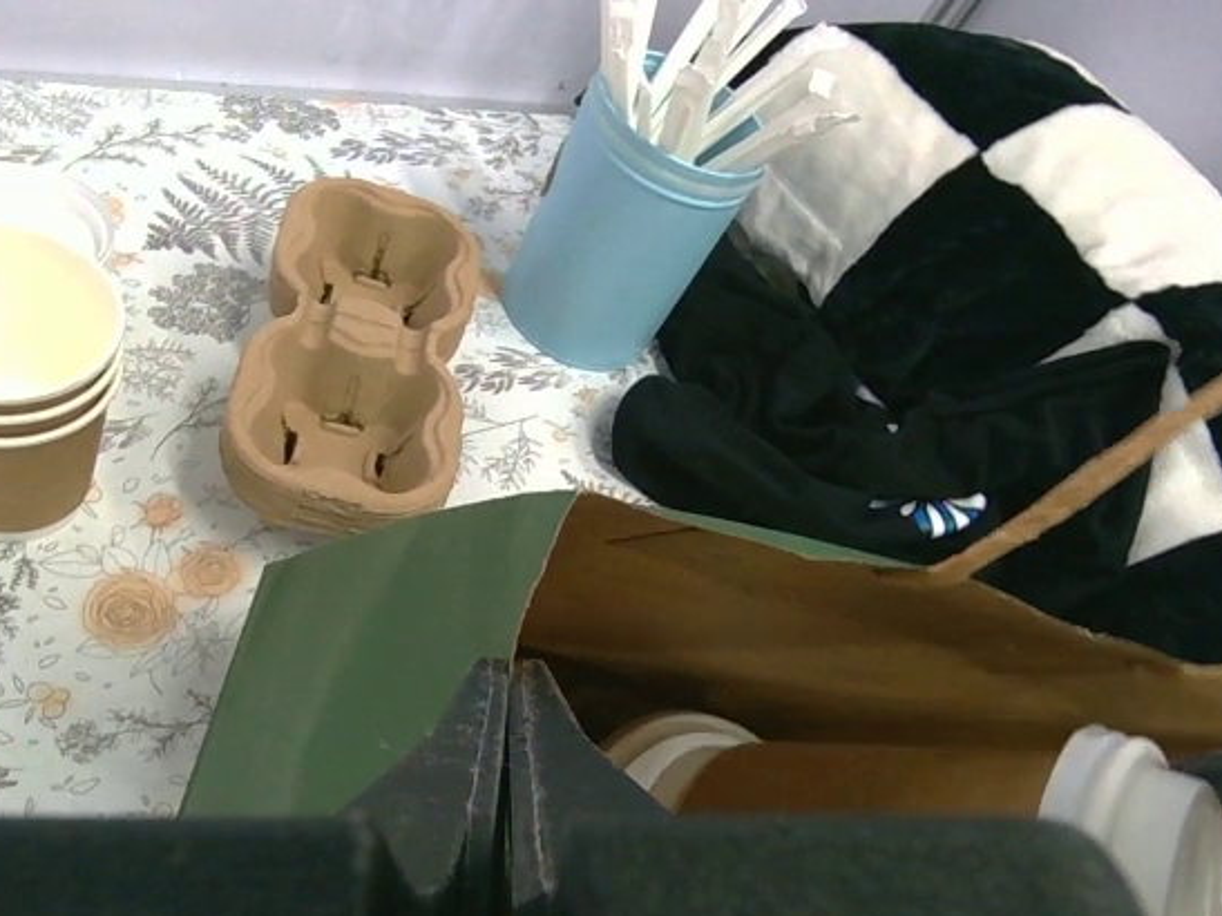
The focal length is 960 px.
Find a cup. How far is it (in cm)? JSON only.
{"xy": [637, 211], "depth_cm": 52.2}
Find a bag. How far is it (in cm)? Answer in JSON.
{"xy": [789, 635], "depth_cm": 21.4}
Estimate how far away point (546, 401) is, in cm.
59.2
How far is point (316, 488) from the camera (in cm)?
41.3
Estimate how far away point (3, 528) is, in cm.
41.2
